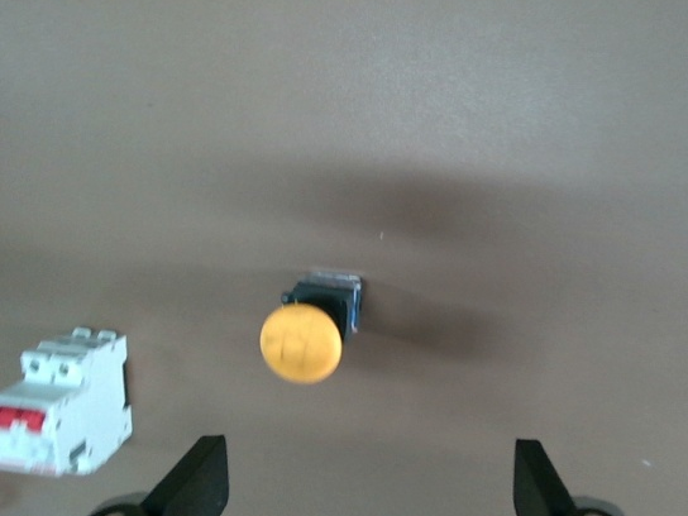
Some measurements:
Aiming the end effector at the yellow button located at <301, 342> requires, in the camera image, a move up.
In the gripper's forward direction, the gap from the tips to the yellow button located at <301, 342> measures 3 inches.
